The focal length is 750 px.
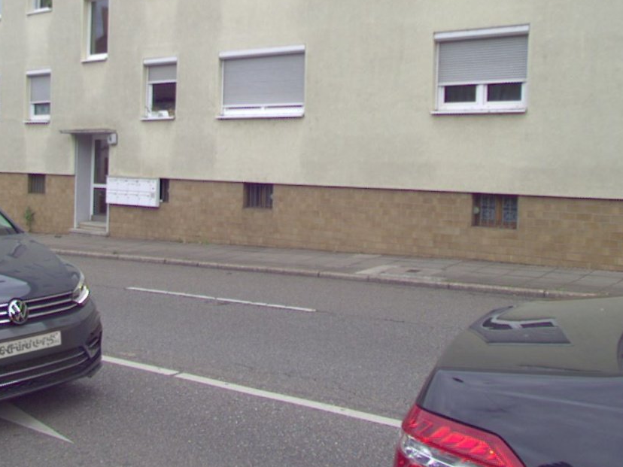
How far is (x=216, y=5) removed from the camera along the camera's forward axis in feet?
51.8

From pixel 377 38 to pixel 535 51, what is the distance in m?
2.85

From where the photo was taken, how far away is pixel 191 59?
16.3 m

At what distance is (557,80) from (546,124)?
69 cm

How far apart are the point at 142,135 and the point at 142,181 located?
41.8 inches

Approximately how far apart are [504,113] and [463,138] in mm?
796

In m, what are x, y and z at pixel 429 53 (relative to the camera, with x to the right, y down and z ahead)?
(2.05, -3.09, 13.30)

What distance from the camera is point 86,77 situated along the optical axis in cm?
1818

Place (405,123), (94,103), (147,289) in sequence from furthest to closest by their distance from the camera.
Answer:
(94,103) > (405,123) > (147,289)

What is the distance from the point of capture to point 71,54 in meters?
18.5

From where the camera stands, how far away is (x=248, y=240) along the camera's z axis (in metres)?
15.7

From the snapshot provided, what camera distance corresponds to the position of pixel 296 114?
15019 mm

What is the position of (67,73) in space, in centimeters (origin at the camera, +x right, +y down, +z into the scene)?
(-631, -400, 1860)

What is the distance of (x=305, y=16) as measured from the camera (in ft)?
47.9

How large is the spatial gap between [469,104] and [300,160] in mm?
3466

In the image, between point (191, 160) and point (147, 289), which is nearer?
point (147, 289)

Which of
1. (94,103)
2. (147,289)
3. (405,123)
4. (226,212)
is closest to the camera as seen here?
(147,289)

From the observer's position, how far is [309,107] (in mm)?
14681

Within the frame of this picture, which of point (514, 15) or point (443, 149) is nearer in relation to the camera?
point (514, 15)

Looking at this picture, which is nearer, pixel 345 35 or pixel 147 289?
pixel 147 289

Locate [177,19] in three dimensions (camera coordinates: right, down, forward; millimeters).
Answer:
(-3005, -4678, 16423)

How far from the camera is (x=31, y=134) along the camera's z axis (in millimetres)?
19483

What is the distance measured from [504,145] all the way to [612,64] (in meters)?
1.99
